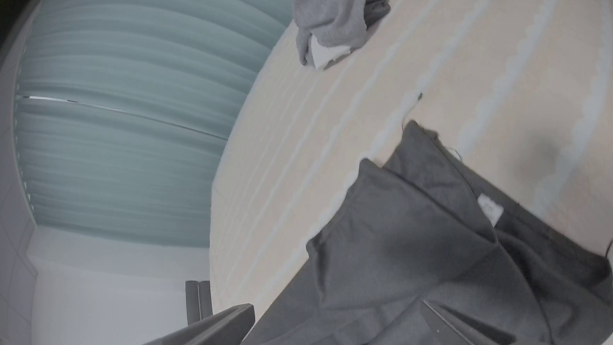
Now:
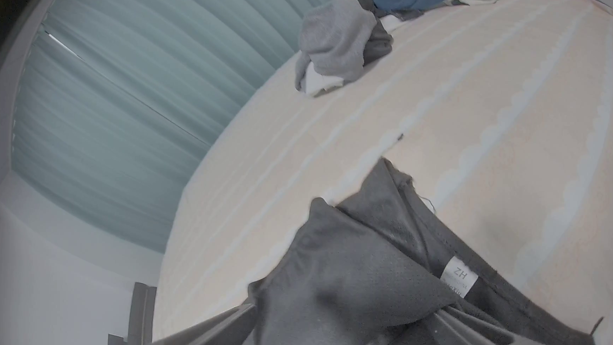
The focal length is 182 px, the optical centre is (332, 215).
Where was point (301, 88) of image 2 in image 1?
[307, 63]
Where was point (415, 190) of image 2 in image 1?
[441, 143]
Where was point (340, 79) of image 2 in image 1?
[346, 47]
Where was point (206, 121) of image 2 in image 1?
[219, 116]
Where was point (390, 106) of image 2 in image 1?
[403, 67]
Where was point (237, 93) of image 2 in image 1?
[240, 82]
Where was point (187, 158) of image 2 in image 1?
[208, 156]
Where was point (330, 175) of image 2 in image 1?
[361, 141]
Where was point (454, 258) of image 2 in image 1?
[481, 196]
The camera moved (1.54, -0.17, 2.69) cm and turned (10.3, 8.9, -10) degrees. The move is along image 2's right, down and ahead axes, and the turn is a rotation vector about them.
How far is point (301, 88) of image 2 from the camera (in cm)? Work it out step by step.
Match in image 1: (307, 63)
Lens distortion: too large to triangulate
Depth ≈ 38.4 cm
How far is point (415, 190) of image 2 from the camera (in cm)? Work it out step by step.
Match in image 1: (441, 143)
Lens distortion: too large to triangulate
Depth ≈ 13.8 cm
